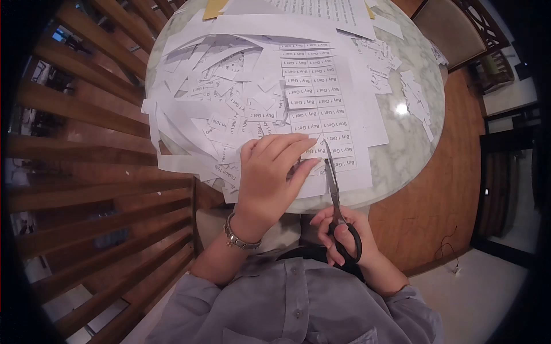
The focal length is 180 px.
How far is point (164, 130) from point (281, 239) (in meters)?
0.30

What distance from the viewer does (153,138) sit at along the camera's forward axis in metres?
0.25

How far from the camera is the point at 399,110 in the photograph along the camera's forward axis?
0.776 feet

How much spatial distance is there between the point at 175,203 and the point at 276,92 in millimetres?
755

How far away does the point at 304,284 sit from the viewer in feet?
0.70

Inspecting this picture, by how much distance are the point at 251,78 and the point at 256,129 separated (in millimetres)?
79

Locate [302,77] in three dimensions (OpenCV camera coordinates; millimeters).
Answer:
(37, -133, 226)

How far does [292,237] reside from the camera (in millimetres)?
361

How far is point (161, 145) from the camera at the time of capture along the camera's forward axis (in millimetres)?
252

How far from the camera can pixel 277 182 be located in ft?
0.55

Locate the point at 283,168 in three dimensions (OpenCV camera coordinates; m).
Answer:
(0.007, -0.002, 0.168)

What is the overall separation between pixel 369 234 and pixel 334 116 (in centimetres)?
16.3

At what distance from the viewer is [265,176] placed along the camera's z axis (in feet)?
0.55

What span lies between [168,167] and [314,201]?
239 millimetres

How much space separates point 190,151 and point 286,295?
0.25 metres

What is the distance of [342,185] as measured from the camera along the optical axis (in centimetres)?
22.2

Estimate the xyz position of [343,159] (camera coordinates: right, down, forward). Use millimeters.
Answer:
(89, -15, 223)

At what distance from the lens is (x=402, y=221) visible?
3.070 ft
